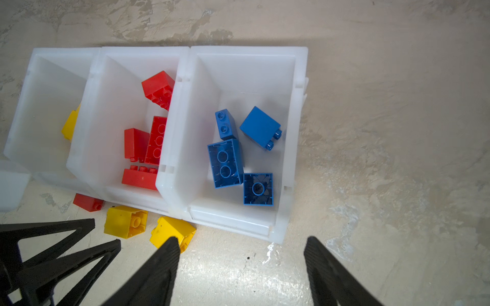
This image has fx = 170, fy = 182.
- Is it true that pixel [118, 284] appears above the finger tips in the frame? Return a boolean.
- False.
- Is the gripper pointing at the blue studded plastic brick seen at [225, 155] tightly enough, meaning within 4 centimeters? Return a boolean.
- true
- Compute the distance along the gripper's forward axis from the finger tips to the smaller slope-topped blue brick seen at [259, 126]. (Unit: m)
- Around 0.132 meters to go.
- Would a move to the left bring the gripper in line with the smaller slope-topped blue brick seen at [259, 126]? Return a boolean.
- false
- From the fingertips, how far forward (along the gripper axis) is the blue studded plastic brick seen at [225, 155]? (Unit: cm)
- That'd be 11.4 centimeters.
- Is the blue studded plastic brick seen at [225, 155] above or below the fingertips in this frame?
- In the frame, the blue studded plastic brick seen at [225, 155] is above the fingertips.
